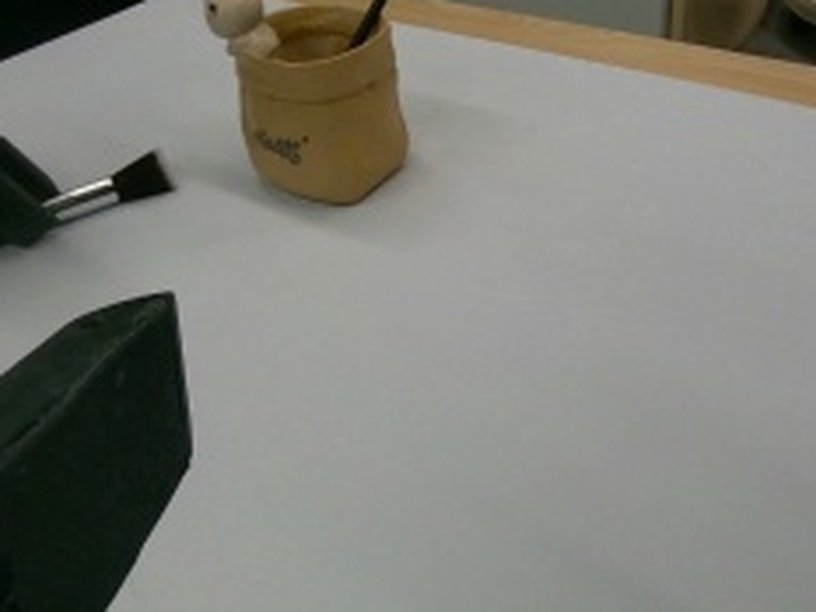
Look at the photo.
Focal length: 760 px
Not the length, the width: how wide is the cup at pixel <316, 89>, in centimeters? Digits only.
7.4
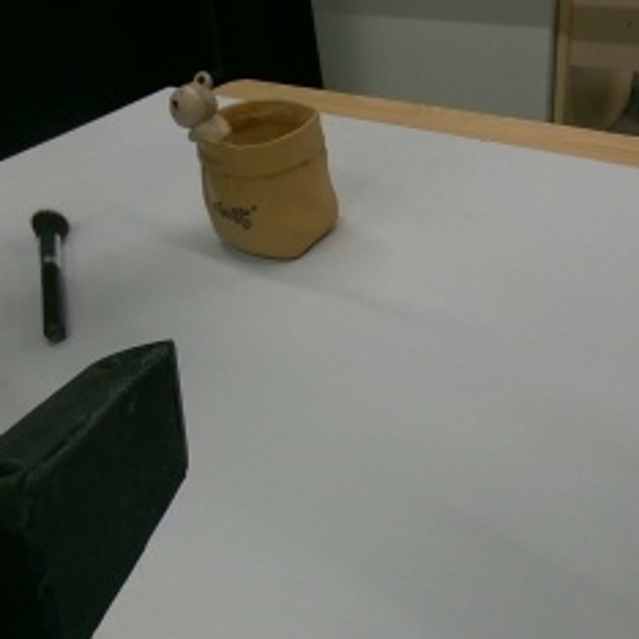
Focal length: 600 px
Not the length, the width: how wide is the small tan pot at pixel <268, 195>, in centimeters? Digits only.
7.4
